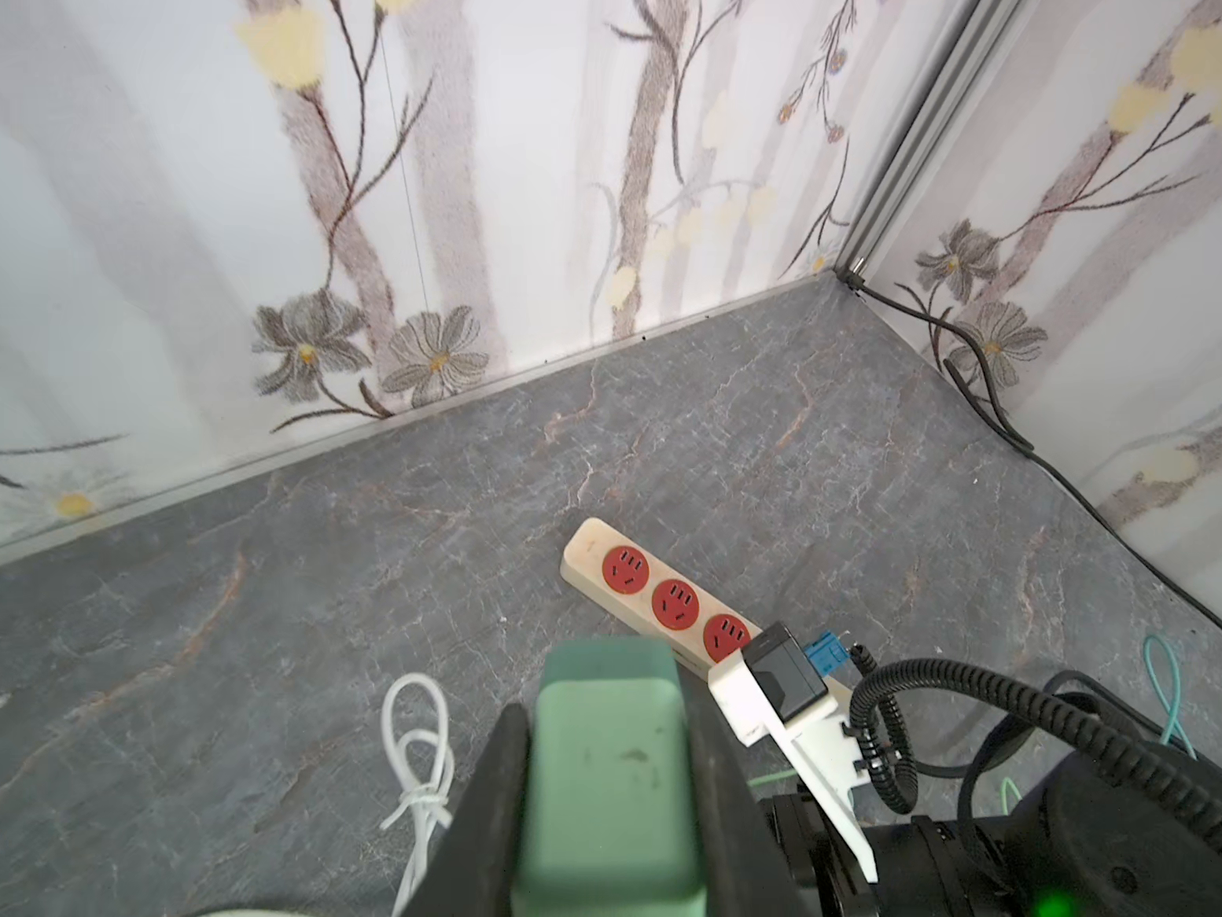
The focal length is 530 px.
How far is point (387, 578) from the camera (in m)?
0.401
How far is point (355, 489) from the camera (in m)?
0.437
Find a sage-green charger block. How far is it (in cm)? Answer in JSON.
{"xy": [609, 856], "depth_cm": 7.3}
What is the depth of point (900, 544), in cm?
50.2
